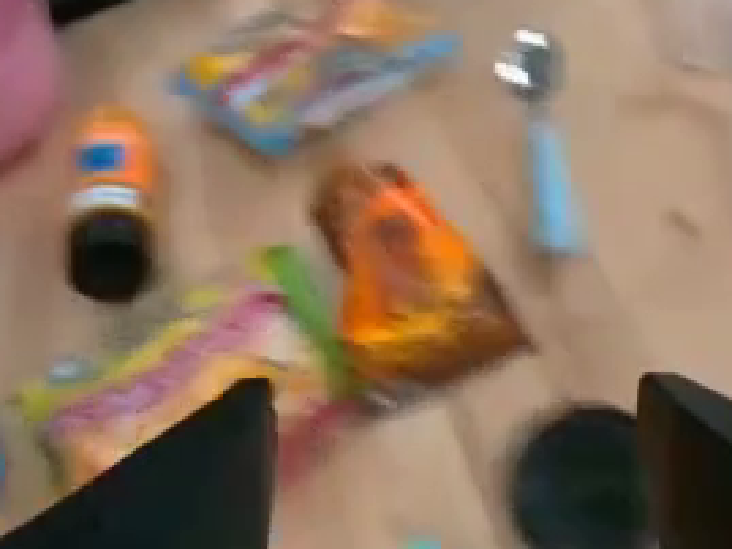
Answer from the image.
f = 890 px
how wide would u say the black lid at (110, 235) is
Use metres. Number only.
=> 0.04
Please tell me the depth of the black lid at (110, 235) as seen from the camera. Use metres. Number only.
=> 0.43
